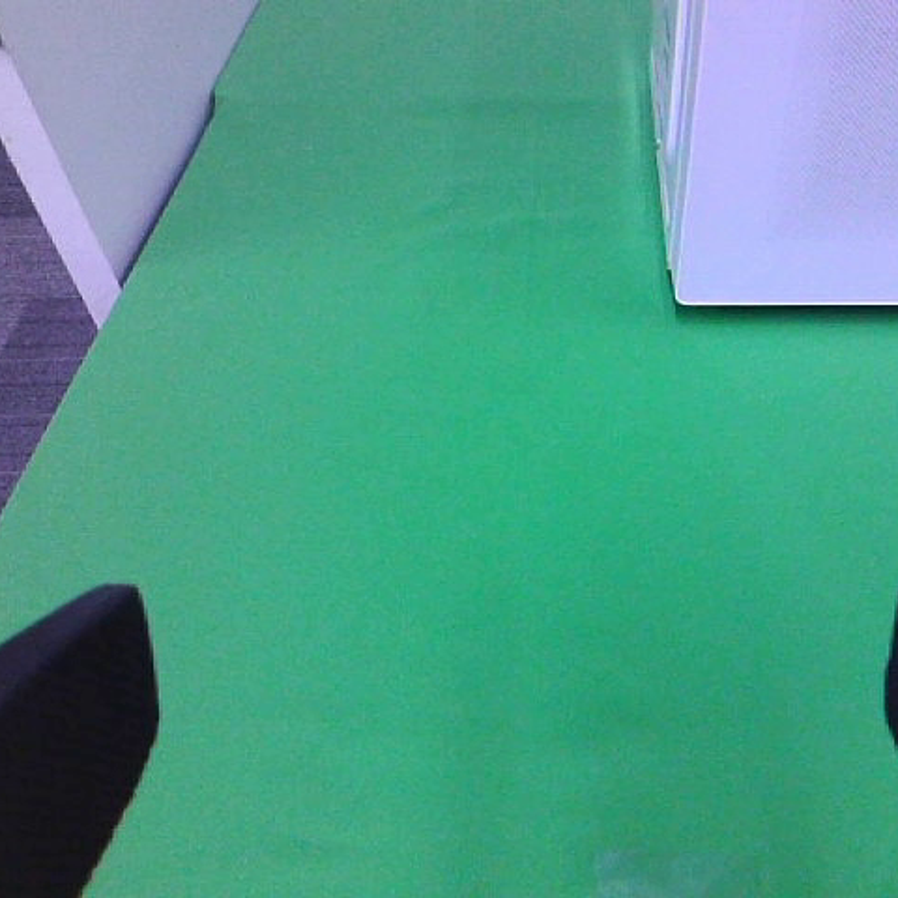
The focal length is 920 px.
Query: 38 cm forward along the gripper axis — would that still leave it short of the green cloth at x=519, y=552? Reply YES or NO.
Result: NO
